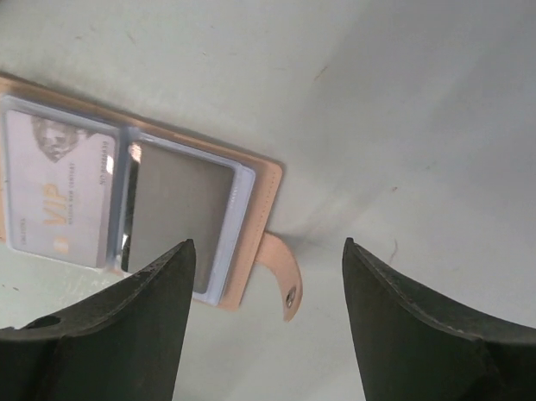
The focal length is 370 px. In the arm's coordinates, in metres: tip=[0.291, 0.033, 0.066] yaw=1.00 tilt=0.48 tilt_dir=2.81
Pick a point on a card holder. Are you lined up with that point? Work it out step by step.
Card holder: pixel (259, 247)
Going straight down, the gripper lands at: (281, 195)
Error right in the picture ≈ -0.013 m
Error up in the picture ≈ -0.034 m
Picture right, in the arm's axes = (cos(yaw), sin(yaw)) = (cos(1.00), sin(1.00)) = (0.540, 0.841)
Picture up, in the arm's axes = (-sin(yaw), cos(yaw)) = (-0.841, 0.540)
Move = error right · picture right + error up · picture up = -0.013 · (0.540, 0.841) + (-0.034) · (-0.841, 0.540) = (0.022, -0.029) m
Goal = tip + move = (0.291, 0.033) + (0.022, -0.029) = (0.313, 0.004) m
Length of the move = √(0.022² + (-0.029)²) = 0.036 m
Lined up (within 0.02 m)? 0.036 ≥ 0.02, so no
